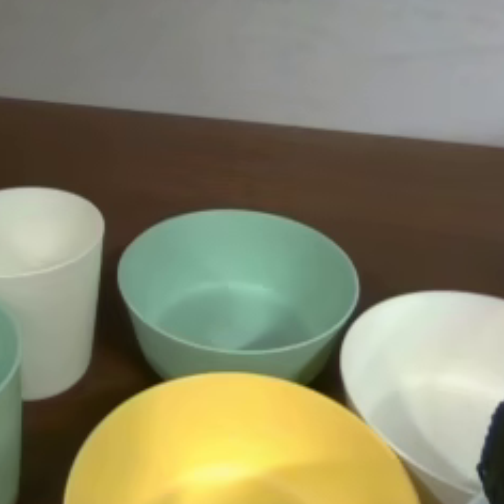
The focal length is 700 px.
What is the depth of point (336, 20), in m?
0.575
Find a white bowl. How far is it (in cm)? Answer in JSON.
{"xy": [447, 351], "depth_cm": 34.2}
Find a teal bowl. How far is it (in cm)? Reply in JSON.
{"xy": [238, 280], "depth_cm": 41.0}
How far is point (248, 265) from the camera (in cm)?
40.8
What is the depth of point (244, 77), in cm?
61.9
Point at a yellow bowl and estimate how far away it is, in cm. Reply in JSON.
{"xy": [233, 483], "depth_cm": 28.7}
